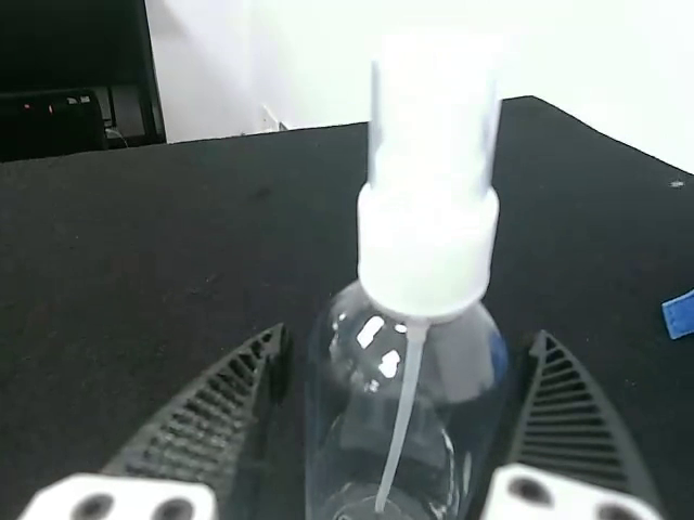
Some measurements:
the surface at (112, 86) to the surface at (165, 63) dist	15.0 centimeters
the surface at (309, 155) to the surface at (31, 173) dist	19.0 centimeters
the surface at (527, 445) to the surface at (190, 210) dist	25.5 centimeters
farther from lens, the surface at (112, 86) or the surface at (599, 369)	the surface at (112, 86)
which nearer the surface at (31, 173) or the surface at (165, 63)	the surface at (31, 173)
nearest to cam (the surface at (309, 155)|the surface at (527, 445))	the surface at (527, 445)
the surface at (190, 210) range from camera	30.1 centimeters
